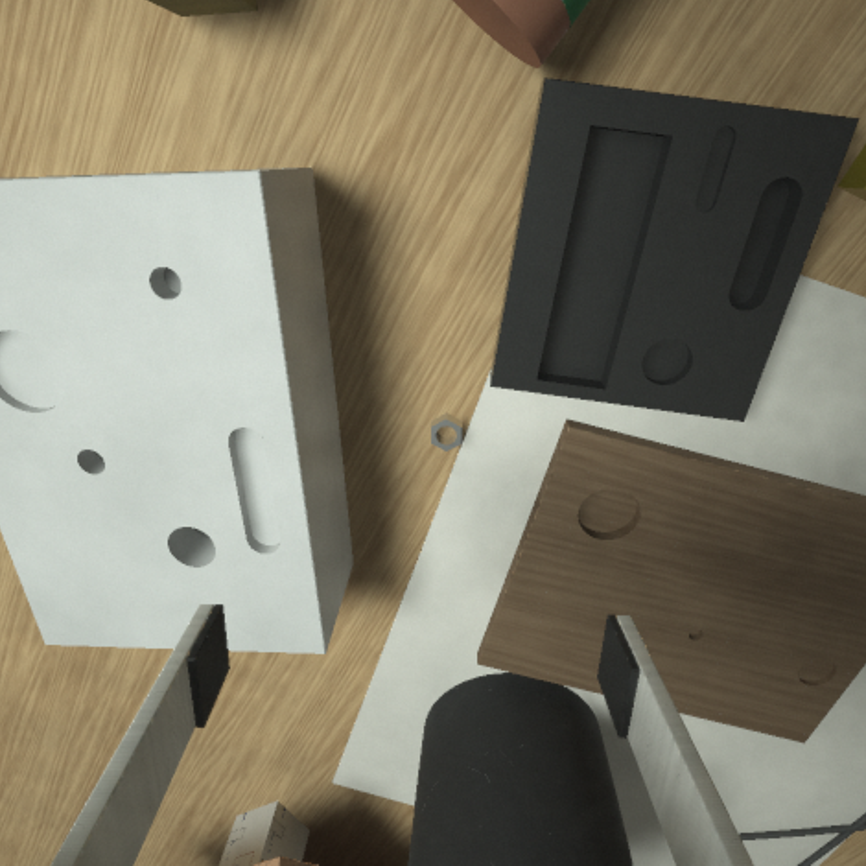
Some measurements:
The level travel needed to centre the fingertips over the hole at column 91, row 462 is 5.8 in.
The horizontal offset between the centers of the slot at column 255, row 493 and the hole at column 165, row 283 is 3.6 in.
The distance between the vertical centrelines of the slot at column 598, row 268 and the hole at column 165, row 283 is 6.6 in.
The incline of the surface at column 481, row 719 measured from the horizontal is 88 degrees.
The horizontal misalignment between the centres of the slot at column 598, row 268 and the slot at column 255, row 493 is 6.6 in.
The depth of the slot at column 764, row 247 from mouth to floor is 0.5 in.
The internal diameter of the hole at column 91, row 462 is 0.5 in.
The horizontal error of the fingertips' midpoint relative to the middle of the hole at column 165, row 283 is 5.0 in.
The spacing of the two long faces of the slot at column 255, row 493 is 0.6 in.
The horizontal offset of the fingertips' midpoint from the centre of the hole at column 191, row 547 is 4.6 in.
